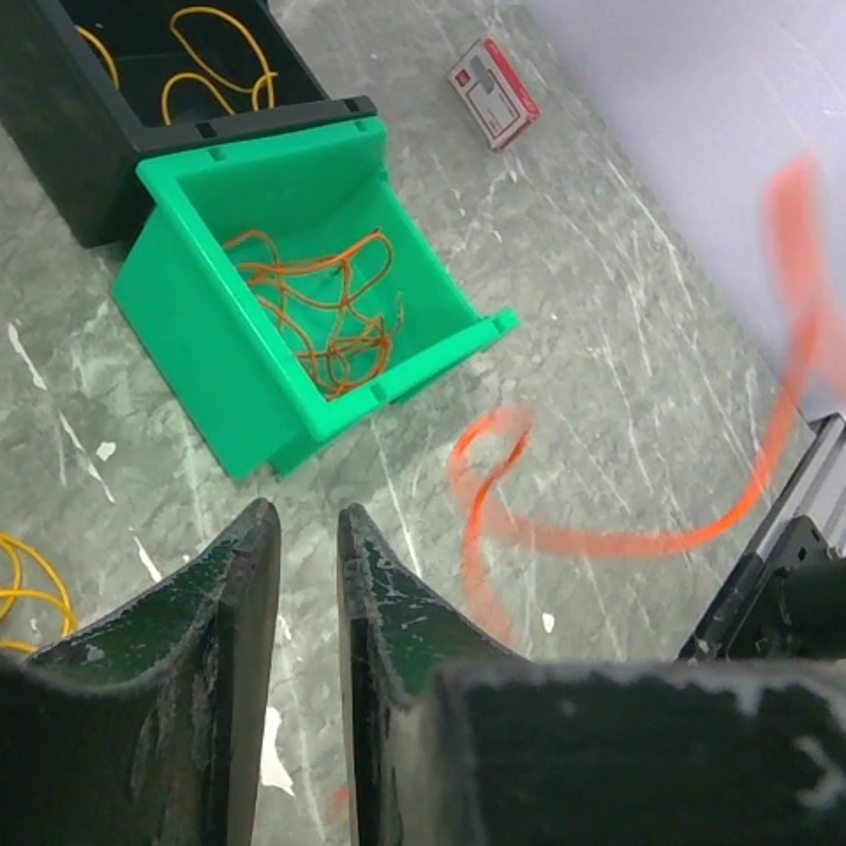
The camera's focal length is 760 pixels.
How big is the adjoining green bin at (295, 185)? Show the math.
Real size ≈ 12.1 cm
Edge pixels: (209, 148), (378, 405)
Apparent size = √((378 − 209)² + (405 − 148)²) = 308 px
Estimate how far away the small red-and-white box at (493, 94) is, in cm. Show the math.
Real size ≈ 7.3 cm
Edge pixels: (465, 53), (519, 133)
Apparent size = √((519 − 465)² + (133 − 53)²) = 97 px
Distance from the camera = focal length × real size ÷ apparent size = 760 × 7.3 ÷ 97 = 57.2 cm
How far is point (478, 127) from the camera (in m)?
0.57
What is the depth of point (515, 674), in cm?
3.4
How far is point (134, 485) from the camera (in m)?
0.30
